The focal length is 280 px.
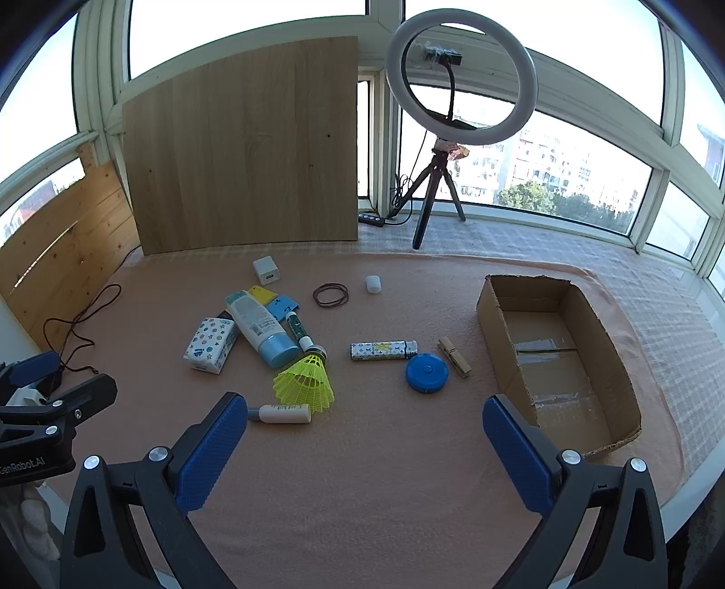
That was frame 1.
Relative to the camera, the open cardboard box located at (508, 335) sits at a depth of 11.0 inches.
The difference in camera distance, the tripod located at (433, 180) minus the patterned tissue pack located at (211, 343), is 6.0 inches.
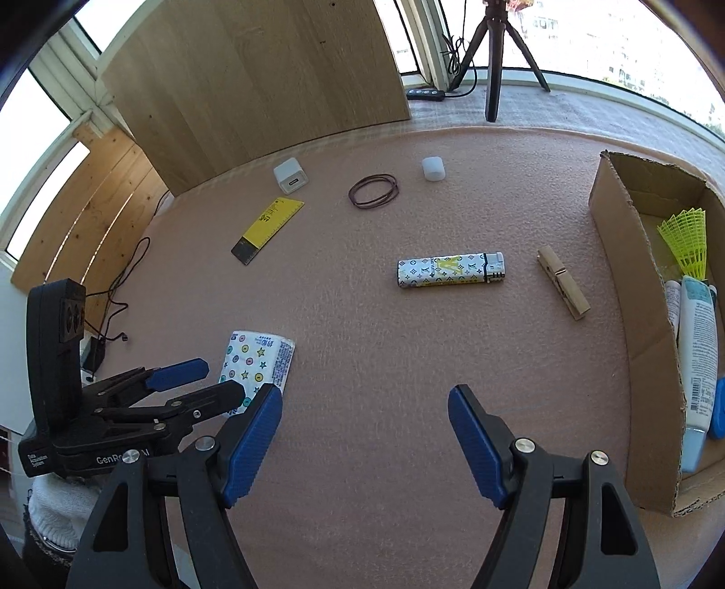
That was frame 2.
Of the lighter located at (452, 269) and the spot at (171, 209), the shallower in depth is the lighter located at (452, 269).
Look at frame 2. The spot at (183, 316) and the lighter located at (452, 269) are 12.3 inches apart.
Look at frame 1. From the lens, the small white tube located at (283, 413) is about 10.6 inches away.
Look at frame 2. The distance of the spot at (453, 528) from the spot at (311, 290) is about 8.6 inches.
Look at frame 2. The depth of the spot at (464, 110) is 11.9 inches.
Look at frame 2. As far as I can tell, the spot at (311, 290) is 9.6 inches from the camera.
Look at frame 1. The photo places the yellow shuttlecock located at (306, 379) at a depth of 10.7 inches.
